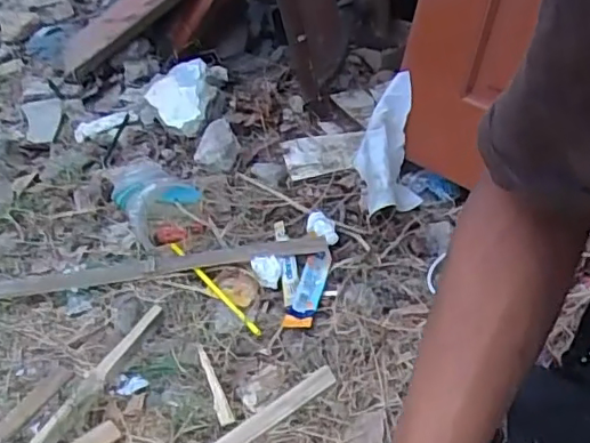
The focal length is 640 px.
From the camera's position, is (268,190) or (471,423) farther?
(268,190)

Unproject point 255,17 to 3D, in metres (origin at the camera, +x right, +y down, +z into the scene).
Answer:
(-0.075, -0.386, 1.223)

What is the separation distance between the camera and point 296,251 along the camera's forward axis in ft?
2.505

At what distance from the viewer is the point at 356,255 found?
802 mm

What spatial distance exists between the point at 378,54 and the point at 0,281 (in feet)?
2.424

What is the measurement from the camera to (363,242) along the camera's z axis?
0.818 meters

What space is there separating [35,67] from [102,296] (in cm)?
64.0

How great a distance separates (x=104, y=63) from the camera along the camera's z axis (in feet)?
3.706

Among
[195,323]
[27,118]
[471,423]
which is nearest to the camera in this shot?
[471,423]

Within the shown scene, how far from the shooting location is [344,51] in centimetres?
114.9

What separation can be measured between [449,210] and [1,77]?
0.859 metres

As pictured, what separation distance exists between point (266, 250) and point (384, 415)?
25.0cm

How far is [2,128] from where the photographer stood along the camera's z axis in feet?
3.478

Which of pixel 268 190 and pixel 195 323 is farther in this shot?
pixel 268 190

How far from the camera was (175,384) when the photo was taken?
648 mm

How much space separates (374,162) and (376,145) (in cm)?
2.5

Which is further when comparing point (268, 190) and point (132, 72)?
point (132, 72)

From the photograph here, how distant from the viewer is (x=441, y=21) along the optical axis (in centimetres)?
88.0

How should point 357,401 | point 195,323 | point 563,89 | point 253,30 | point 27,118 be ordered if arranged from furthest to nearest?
1. point 253,30
2. point 27,118
3. point 195,323
4. point 357,401
5. point 563,89

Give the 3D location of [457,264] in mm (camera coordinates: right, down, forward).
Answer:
(97, 26, 382)

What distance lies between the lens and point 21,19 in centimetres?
133.9

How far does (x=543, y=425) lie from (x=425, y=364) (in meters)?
0.205

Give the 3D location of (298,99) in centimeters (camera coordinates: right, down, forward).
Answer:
(0.6, -20.5, 108.5)
